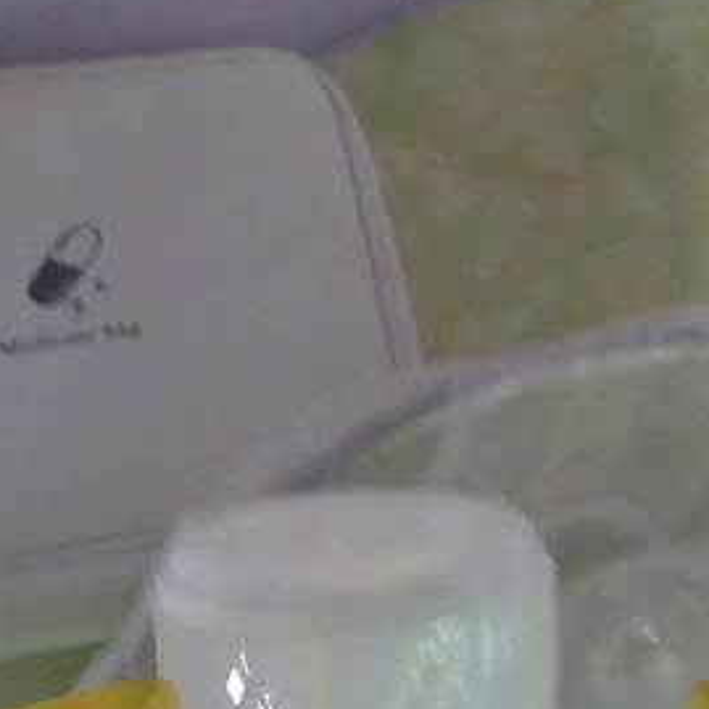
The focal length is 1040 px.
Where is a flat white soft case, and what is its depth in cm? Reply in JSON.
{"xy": [22, 317], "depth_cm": 38.9}
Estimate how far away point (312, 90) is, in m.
0.456
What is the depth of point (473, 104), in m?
0.587
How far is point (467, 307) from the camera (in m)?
0.523
